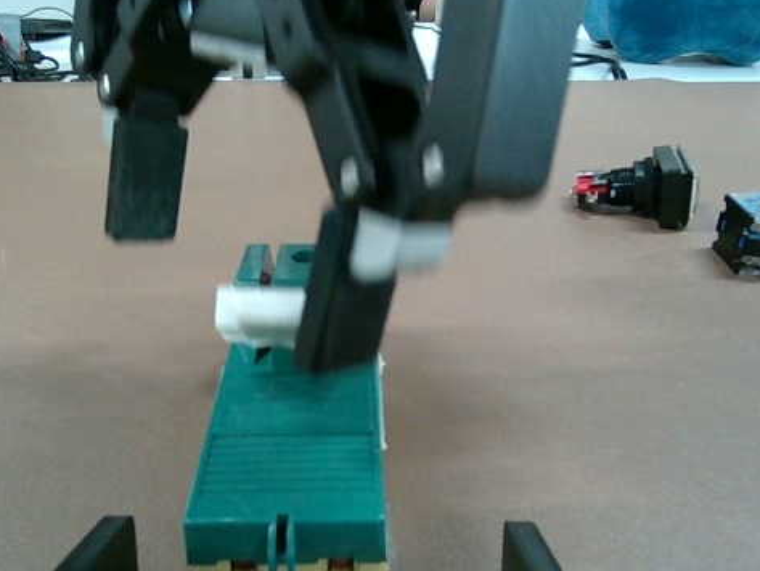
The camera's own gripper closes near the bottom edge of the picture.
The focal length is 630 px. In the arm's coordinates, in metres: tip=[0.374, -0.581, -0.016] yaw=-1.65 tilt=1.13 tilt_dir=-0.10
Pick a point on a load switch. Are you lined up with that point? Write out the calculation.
Load switch: at (291, 465)
Where the gripper would land if lowered straight down: (319, 556)
Offset right in the picture ~ -0.006 m
Offset up in the picture ~ -0.005 m, after correcting for the viewing angle (in raw pixels, the point is above the landing spot)
Picture right, in the arm's axes = (cos(yaw), sin(yaw)) = (cos(-1.65), sin(-1.65)) = (-0.079, -0.997)
Picture up, in the arm's axes = (-sin(yaw), cos(yaw)) = (0.997, -0.079)
Move = offset right * picture right + offset up * picture up = -0.006 * (-0.079, -0.997) + (-0.005) * (0.997, -0.079) = (-0.005, 0.006) m
New position = tip + move = (0.374, -0.581) + (-0.005, 0.006) = (0.369, -0.575) m
Length of the move = sqrt((-0.005)**2 + 0.006**2) = 0.008 m
Lined up (within 0.02 m)? 0.008 < 0.02, so yes
